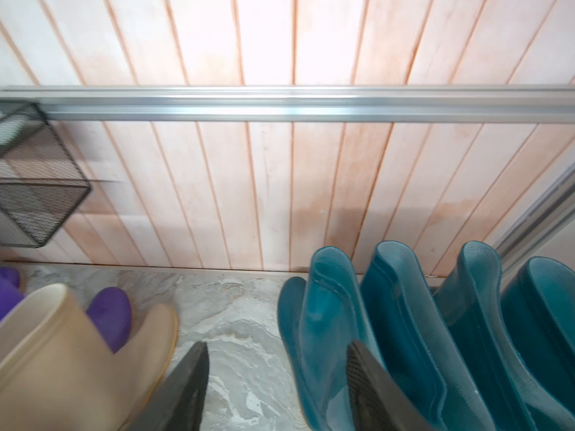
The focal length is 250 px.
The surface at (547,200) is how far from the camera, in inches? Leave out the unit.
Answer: 15.8
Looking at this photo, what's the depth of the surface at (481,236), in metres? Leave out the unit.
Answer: 0.467
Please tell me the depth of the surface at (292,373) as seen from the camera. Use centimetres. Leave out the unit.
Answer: 43.2
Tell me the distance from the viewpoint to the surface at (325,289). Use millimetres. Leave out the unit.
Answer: 273
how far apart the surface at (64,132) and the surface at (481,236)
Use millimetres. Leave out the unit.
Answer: 737
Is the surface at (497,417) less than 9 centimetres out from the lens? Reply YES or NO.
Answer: NO.
